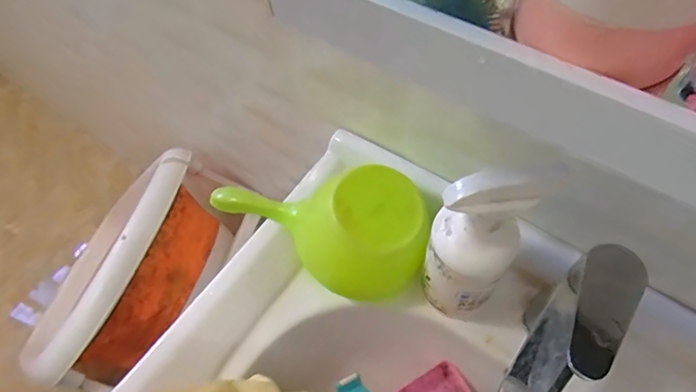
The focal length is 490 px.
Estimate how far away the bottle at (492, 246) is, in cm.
40.8
